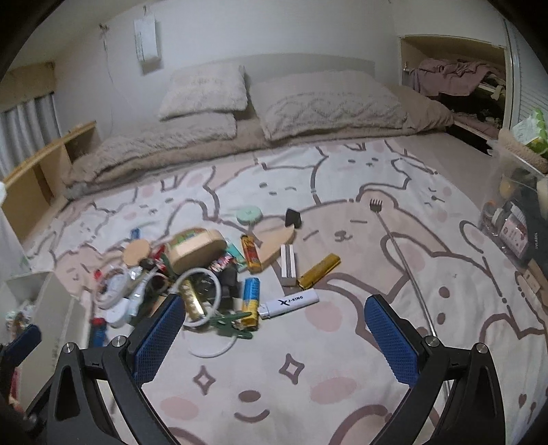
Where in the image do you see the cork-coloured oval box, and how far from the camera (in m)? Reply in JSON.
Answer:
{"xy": [197, 248], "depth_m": 0.281}

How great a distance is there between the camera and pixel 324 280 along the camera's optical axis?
0.937 ft

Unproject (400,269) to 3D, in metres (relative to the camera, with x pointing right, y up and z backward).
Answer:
(0.186, -0.051, -0.275)

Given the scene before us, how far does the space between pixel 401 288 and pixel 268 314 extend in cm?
18.7

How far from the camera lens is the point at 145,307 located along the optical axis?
10.40 inches

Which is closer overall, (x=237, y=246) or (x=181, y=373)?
(x=181, y=373)

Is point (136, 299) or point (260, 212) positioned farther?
point (260, 212)

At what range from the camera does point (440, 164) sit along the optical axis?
51.4 cm

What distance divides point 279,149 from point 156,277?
585 mm

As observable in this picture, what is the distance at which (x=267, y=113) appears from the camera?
2.396 feet

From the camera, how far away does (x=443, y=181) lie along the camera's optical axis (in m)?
0.437

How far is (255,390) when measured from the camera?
181mm

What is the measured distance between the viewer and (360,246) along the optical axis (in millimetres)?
327

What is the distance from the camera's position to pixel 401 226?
34.4 centimetres

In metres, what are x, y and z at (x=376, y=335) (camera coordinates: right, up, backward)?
(0.051, -0.051, -0.091)

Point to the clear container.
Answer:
[514, 205]

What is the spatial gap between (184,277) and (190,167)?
495 mm

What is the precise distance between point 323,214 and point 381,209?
124mm

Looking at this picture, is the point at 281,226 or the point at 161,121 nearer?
the point at 281,226
